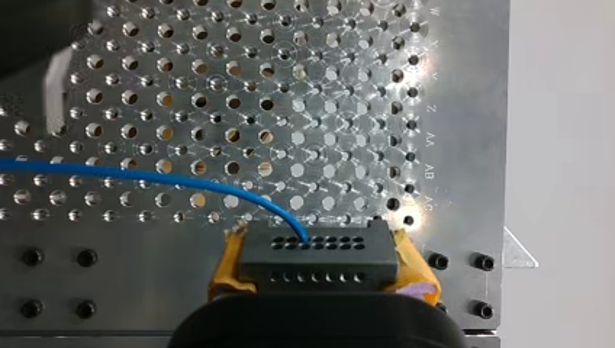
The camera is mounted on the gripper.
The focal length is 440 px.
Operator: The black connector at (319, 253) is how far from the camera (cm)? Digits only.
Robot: 10.9
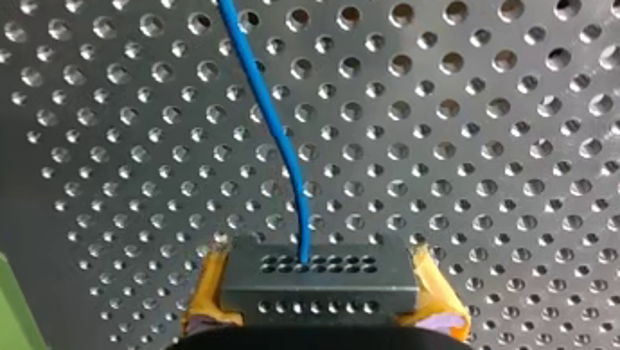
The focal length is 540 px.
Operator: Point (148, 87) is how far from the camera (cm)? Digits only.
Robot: 23.8
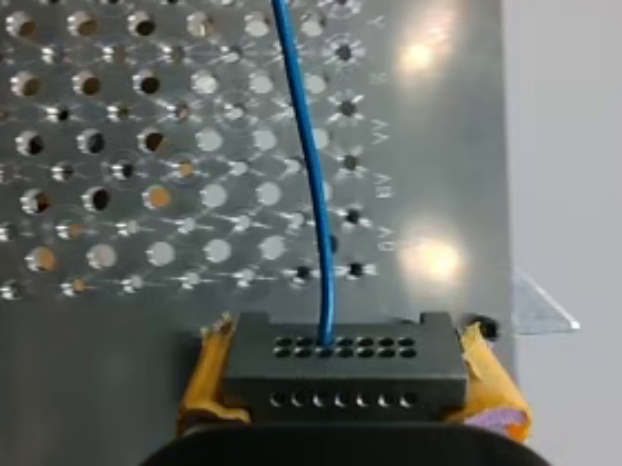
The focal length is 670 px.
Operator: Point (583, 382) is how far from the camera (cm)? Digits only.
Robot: 27.9
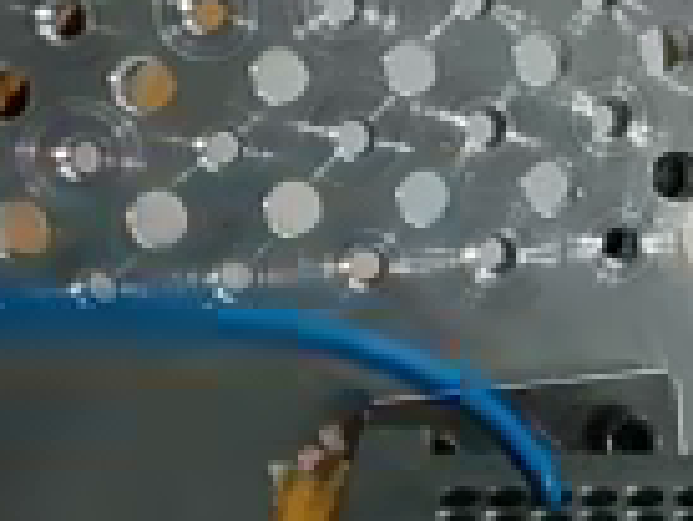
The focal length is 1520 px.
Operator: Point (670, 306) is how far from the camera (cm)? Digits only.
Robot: 23.8
